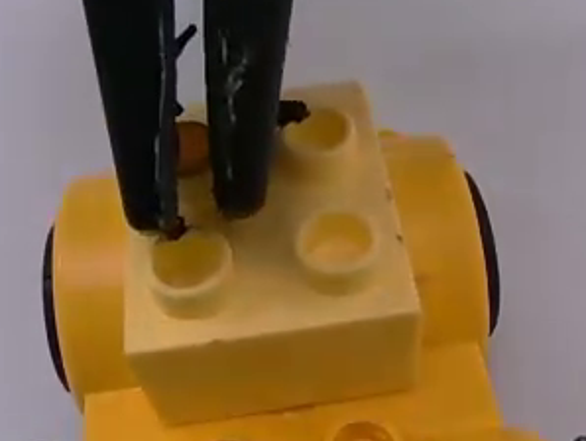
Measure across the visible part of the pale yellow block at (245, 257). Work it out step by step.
Physical size ≈ 3.2 cm
Edges: (127, 278), (402, 230)
Apparent size = √((402 - 127)² + (278 - 230)²) = 279 px
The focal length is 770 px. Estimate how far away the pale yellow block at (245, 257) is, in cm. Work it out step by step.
Distance = focal length × physical size / apparent size = 770 × 3.2 / 279 = 8.8 cm
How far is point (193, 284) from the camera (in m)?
0.084
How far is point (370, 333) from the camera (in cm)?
8.5
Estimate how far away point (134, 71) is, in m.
0.073
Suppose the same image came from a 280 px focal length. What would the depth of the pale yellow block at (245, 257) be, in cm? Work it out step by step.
Distance = focal length × physical size / apparent size = 280 × 3.2 / 279 = 3.2 cm
